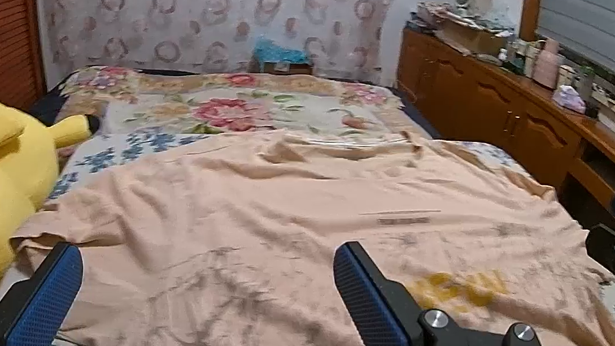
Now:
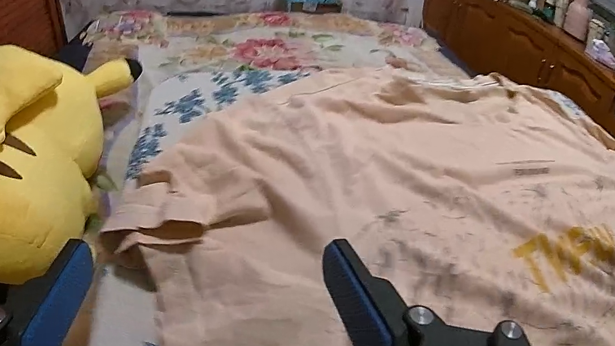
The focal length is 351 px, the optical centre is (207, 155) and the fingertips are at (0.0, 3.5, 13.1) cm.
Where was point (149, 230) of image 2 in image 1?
[35, 238]
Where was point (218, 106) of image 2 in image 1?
[122, 161]
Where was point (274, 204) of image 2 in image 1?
[126, 233]
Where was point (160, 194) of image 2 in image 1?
[48, 218]
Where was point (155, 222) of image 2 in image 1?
[37, 233]
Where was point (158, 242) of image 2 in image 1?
[39, 247]
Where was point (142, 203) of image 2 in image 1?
[35, 222]
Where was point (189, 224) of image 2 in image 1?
[57, 237]
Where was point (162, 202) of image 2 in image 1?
[47, 222]
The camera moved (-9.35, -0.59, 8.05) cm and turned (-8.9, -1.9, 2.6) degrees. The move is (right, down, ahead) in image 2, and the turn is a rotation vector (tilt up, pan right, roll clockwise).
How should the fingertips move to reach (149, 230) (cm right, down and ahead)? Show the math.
Match in image 1: (35, 238)
Lens distortion: too large to triangulate
Depth by eye ≈ 17.3 cm
Right of the camera = (x − centre x) × depth ÷ focal length = (149 − 207) × 17.3 ÷ 351 = -2.9 cm
Down from the camera = (y − centre y) × depth ÷ focal length = (230 − 155) × 17.3 ÷ 351 = 3.7 cm
From the fingertips = (right, down, depth) − fingertips = (-2.9, 3.7, 17.3) − (0.0, 3.5, 13.1) = (-2.9, 0.2, 4.2) cm
Between the fingers? no
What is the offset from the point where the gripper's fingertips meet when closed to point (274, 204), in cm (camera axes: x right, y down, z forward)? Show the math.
Match in image 1: (126, 233)
Lens distortion: small
With the camera's turn undone = (126, 233) rotated by (8.9, 1.9, -2.6) degrees = (142, 180)
Disparity in x = 142 − 274 = -132 px
Pixels from centre = 142 − 207 = -65 px
Depth = (focal length × move right − pixels from centre × move ahead) ÷ disparity = (351 × (-9.35) − (-65) × 8.05) ÷ (-132) = (-3281.85 − (-523.25)) ÷ (-132) = -2758.6 ÷ (-132) = 20.9 cm
Right of the camera = (x − centre x) × depth ÷ focal length = (274 − 207) × 20.9 ÷ 351 = 4.0 cm
Down from the camera = (y − centre y) × depth ÷ focal length = (204 − 155) × 20.9 ÷ 351 = 2.9 cm
From the fingertips = (right, down, depth) − fingertips = (4.0, 2.9, 20.9) − (0.0, 3.5, 13.1) = (4.0, -0.6, 7.8) cm
Between the fingers? no
